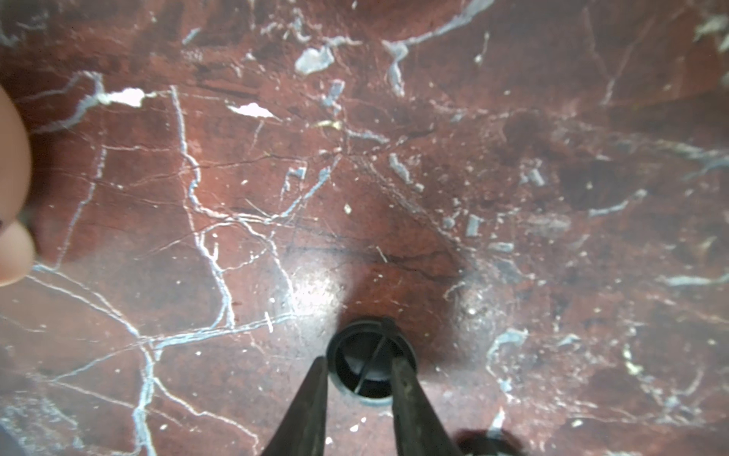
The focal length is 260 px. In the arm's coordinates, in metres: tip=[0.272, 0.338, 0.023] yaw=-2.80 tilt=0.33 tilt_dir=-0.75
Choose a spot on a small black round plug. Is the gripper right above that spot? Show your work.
Small black round plug: at (370, 358)
Going straight down, the gripper lands at: (363, 354)
Error right in the image ~ 0.004 m
Error up in the image ~ -0.001 m
Image right, in the arm's axes = (cos(yaw), sin(yaw)) = (cos(-2.80), sin(-2.80)) = (-0.942, -0.335)
Image up, in the arm's axes = (-sin(yaw), cos(yaw)) = (0.335, -0.942)
Move = error right * image right + error up * image up = 0.004 * (-0.942, -0.335) + (-0.001) * (0.335, -0.942) = (-0.004, 0.000) m
New position = tip + move = (0.272, 0.338) + (-0.004, 0.000) = (0.268, 0.338) m
Distance to move = sqrt((-0.004)**2 + 0.000**2) = 0.004 m
Lined up (within 0.02 m)? 0.004 < 0.02, so yes
